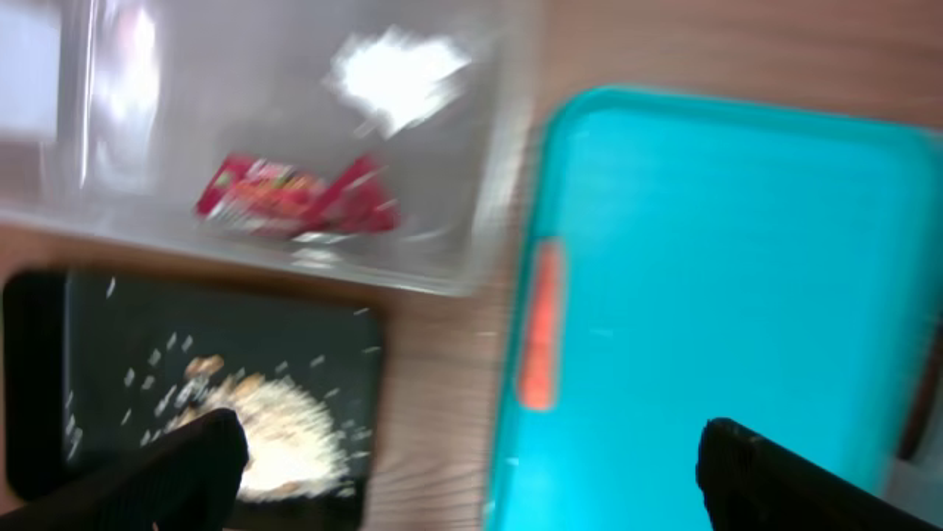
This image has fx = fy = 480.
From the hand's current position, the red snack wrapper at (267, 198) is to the left.
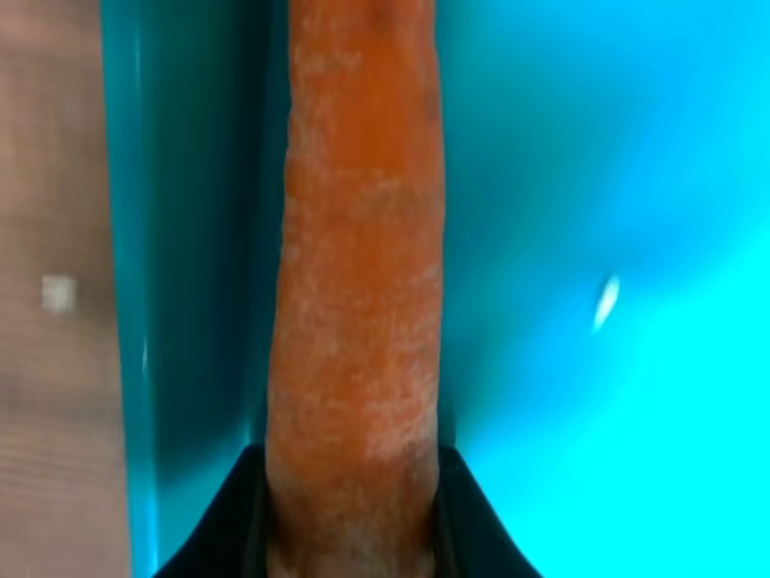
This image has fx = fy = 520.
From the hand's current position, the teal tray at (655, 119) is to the right.
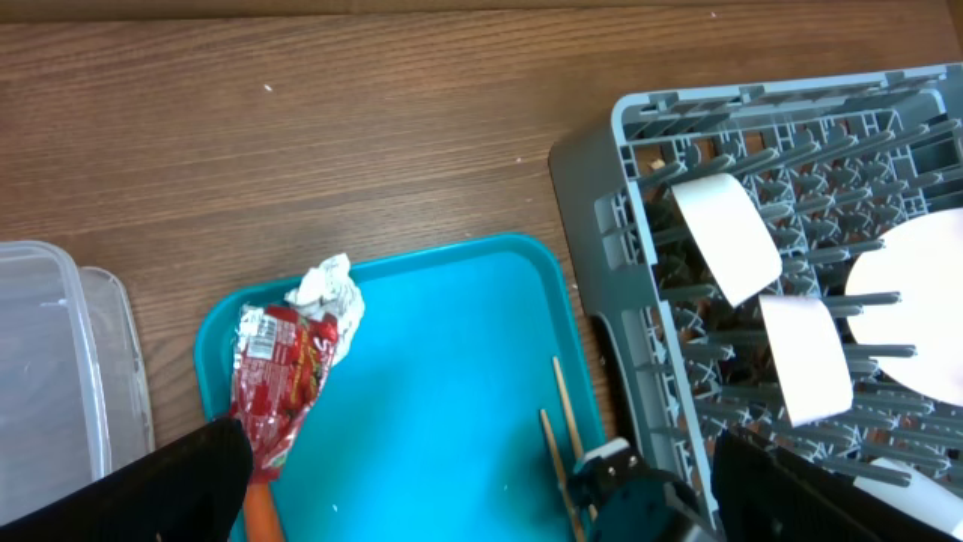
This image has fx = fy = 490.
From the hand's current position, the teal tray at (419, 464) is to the left.
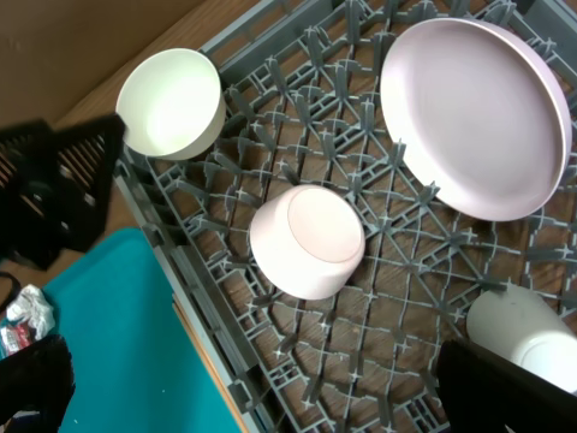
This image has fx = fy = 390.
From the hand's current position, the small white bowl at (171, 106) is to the left.
